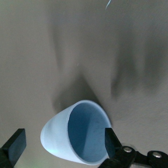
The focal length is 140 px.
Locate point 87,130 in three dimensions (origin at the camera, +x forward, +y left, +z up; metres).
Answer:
(0.207, -0.006, -0.071)

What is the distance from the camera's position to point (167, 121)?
0.16 m

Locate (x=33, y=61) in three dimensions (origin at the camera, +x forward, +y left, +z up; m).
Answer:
(0.252, 0.097, 0.043)

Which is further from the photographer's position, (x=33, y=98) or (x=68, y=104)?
(x=33, y=98)

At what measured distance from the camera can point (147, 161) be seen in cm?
10.2

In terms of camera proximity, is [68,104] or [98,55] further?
[68,104]

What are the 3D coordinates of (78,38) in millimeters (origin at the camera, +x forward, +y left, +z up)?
(186, 8, 62)

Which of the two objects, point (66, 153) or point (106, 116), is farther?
point (106, 116)

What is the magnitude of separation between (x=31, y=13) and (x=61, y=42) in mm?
76

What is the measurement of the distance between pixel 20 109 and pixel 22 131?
22.3cm

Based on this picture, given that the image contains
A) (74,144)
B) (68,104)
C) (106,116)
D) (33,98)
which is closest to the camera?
(106,116)

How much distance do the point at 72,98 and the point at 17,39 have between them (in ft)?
0.52

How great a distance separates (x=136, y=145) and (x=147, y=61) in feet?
0.38

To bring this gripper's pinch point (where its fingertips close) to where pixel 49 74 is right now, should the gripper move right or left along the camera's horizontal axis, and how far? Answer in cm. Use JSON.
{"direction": "left", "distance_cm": 4.0}

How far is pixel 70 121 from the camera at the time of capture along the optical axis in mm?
223

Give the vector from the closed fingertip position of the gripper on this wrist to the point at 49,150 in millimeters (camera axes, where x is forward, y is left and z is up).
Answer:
(19, 26, -27)

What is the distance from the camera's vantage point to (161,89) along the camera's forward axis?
15.0cm

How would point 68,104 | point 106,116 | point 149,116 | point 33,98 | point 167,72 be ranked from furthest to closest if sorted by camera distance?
point 33,98 → point 68,104 → point 106,116 → point 149,116 → point 167,72

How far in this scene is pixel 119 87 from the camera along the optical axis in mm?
176

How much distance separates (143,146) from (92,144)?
0.07 m

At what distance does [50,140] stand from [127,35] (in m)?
0.16

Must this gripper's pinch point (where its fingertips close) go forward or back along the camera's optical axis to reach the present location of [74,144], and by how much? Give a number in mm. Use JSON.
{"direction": "forward", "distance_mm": 51}

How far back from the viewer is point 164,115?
6.18 inches

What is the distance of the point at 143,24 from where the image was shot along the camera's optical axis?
0.461ft

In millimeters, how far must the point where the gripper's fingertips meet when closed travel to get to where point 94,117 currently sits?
54

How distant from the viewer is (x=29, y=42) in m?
0.24

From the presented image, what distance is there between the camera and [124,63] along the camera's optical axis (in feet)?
0.53
